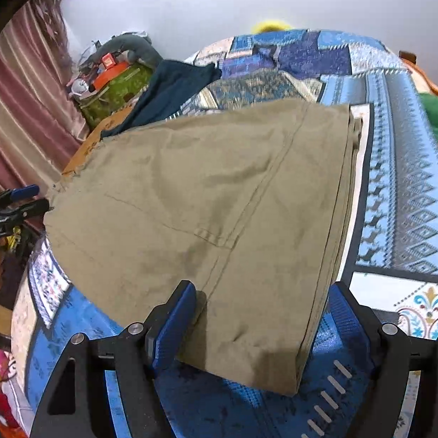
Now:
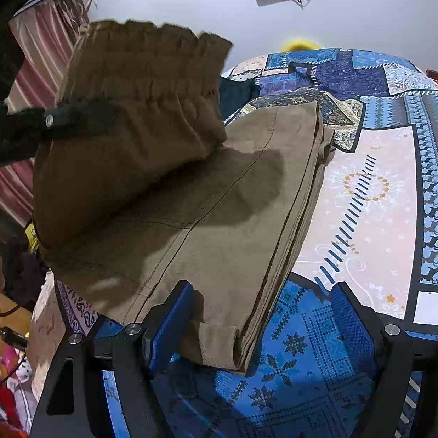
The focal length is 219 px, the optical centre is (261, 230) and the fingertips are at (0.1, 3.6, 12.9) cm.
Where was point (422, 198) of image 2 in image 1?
[367, 177]
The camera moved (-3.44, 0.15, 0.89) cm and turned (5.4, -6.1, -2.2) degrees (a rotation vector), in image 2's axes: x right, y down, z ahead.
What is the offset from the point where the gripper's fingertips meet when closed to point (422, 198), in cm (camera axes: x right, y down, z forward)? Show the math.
Match in image 1: (367, 177)
Lens distortion: too large to triangulate
Estimated depth ≈ 17.0 cm
Right of the camera ≈ 15.7 cm
Down from the camera ≈ -3.1 cm
Offset = (right, down, depth) − fingertips = (15.7, -3.1, 17.0) − (0.1, 3.6, 12.9) = (15.6, -6.7, 4.1) cm
Is that point where the fingertips would close? no
